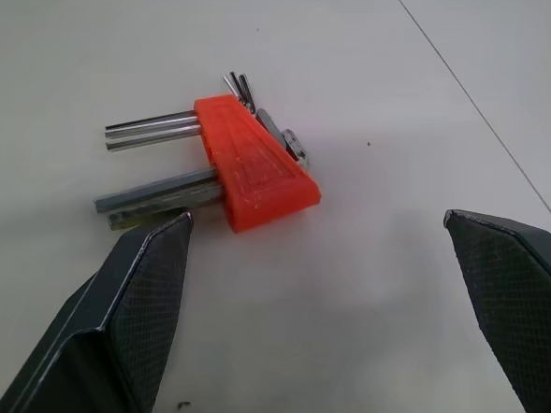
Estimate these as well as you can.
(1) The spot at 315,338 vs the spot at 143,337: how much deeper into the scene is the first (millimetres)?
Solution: 33
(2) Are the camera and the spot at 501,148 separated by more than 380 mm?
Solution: nope
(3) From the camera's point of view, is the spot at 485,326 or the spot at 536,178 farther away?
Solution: spot at 536,178
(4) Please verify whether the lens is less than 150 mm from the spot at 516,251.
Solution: yep
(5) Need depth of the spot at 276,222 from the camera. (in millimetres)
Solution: 120
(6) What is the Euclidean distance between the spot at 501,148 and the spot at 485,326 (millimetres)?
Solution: 102
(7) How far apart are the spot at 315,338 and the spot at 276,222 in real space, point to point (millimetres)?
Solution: 38
